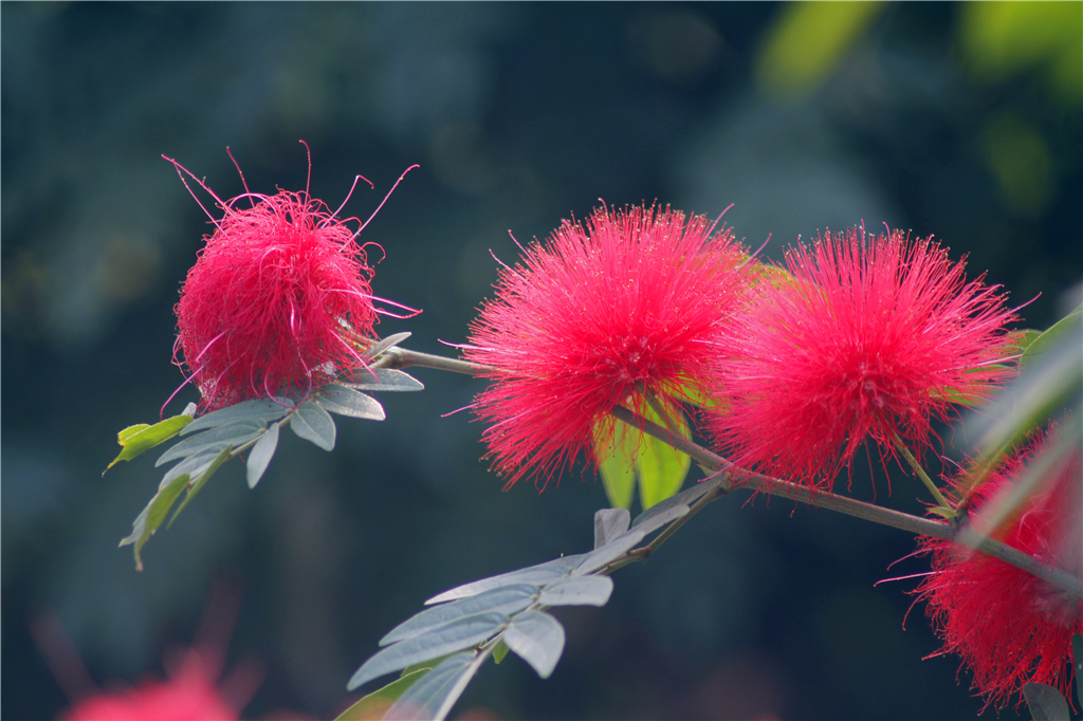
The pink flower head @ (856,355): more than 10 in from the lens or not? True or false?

false

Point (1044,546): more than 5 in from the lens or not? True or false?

true

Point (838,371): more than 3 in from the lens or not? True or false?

true

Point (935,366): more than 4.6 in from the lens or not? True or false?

true

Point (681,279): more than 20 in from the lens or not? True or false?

false

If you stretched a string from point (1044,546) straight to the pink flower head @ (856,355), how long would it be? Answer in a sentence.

Between point (1044,546) and the pink flower head @ (856,355), the distance is 0.051 m.

